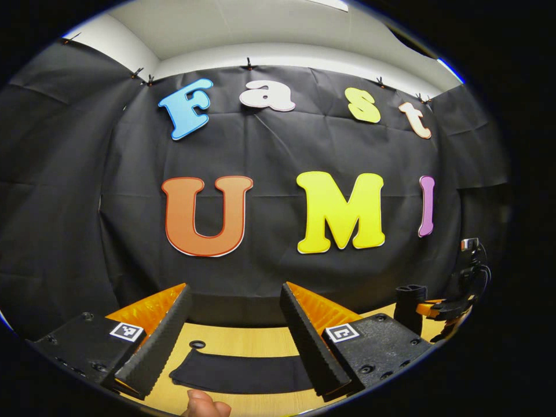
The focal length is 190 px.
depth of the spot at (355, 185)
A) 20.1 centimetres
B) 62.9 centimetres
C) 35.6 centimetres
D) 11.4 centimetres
B

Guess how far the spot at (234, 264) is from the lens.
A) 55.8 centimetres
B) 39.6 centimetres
A

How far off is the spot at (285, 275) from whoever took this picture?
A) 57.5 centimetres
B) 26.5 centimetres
A

